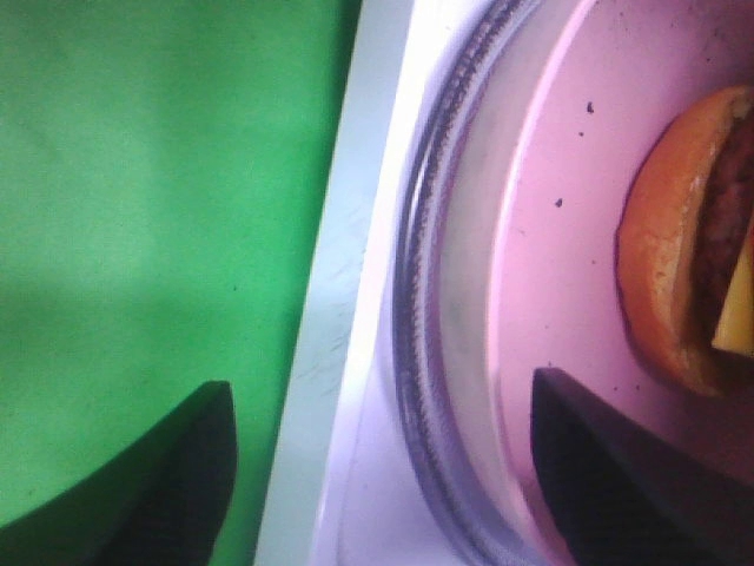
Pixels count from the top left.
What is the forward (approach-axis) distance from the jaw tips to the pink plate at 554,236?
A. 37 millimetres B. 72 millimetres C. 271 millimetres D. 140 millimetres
B
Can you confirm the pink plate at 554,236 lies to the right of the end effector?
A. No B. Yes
B
